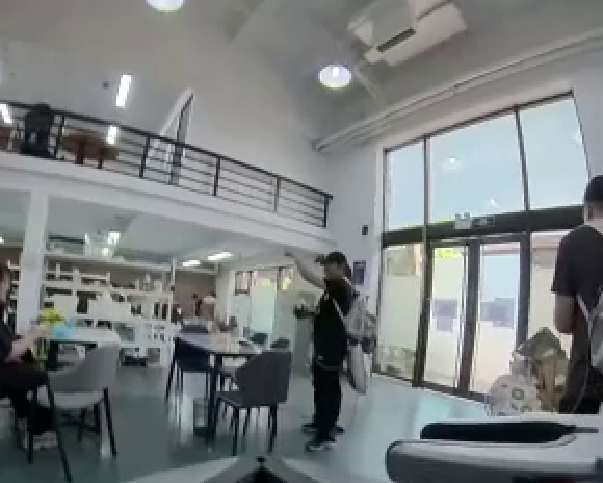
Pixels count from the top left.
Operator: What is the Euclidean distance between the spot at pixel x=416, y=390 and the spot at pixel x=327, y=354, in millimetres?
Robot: 2927
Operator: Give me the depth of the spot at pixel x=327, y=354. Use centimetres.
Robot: 224.9
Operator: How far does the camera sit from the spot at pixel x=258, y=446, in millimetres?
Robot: 1973
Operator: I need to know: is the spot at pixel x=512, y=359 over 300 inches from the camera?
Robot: nope
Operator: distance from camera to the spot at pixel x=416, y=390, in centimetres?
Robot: 431.0
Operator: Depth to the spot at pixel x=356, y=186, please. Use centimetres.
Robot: 607.4
